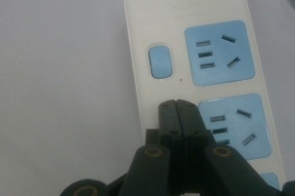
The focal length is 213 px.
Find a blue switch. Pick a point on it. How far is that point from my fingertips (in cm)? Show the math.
Where the fingertips would meet: at (173, 115), depth ~ 11.2 cm
Blue switch: at (158, 61), depth ~ 11.7 cm
Ahead = object depth - fingertip depth = 11.7 - 11.2 = 0.5 cm
Right of the fingertips ~ -0.8 cm
Down from the fingertips ~ -2.9 cm
Total distance = sqrt(ahead**2 + right**2 + down**2) = sqrt(0.5**2 + (-0.8)**2 + (-2.9)**2) = 3.0 cm
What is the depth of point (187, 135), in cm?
7.5
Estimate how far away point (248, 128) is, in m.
0.111
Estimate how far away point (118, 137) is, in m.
0.142
